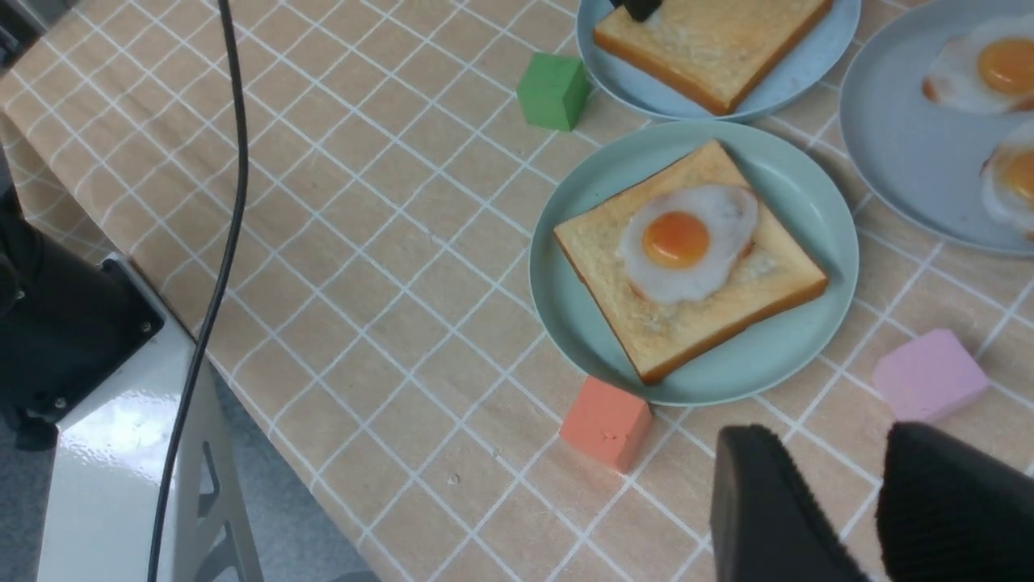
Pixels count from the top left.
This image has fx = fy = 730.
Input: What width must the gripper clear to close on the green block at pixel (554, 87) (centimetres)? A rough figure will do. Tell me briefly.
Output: Around 5 centimeters across.
